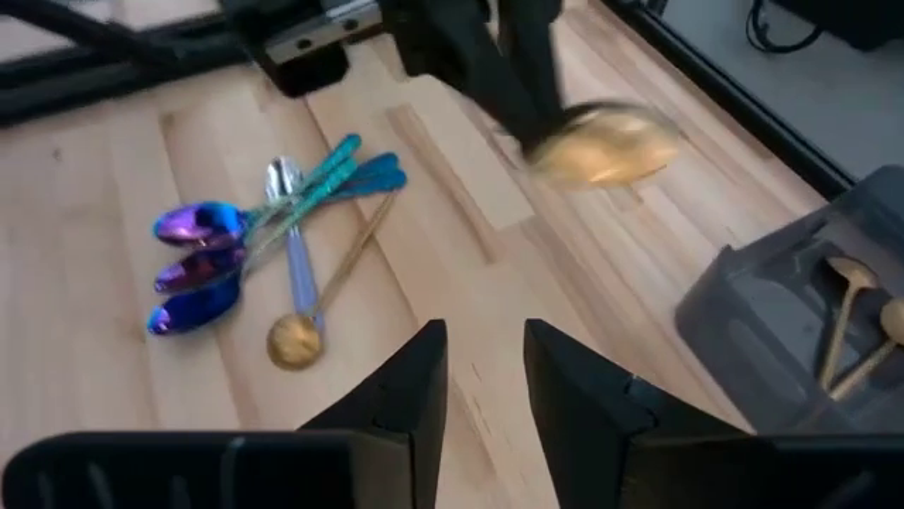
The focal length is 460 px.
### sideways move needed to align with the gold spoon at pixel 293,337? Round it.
12 centimetres left

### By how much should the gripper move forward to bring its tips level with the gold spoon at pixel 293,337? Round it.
19 centimetres

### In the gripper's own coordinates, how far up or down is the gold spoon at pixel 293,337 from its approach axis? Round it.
11 centimetres down

